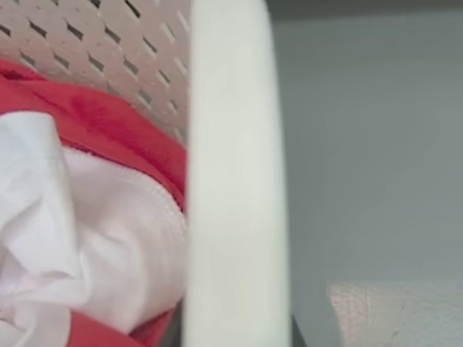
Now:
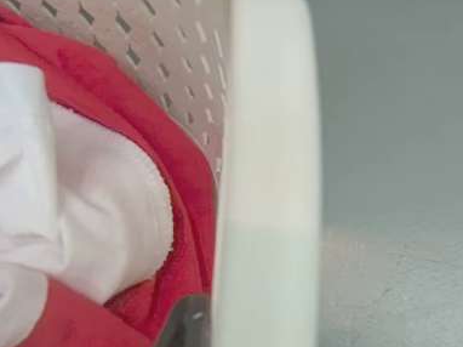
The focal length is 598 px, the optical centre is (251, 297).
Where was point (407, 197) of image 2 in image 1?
[391, 241]
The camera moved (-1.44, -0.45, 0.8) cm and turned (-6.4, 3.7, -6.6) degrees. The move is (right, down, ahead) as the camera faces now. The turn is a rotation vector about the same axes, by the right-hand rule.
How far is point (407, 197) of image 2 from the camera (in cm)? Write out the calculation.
Match in image 1: (391, 241)
Lens distortion: small
Without the rotation = (391, 241) rotated by (6.4, -3.7, 6.6) degrees = (362, 188)
Disparity in x = 362 - 407 = -45 px
Pixels from centre = 362 - 251 = 111 px
Depth = (focal length * move right - pixels from centre * move ahead) / disparity = (598 * (-1.44) - 111 * 0.8) / (-45) = (-861.12 - 88.8) / (-45) = -949.92 / (-45) = 21.1 cm
